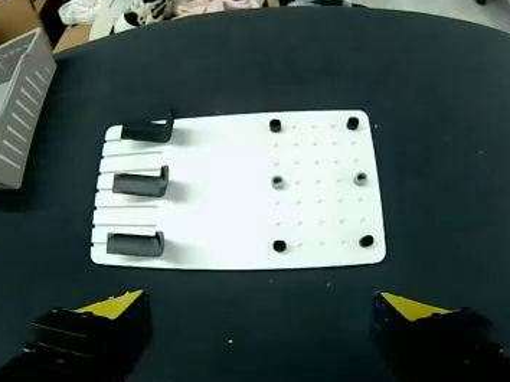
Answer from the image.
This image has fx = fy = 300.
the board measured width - 0.160 m.
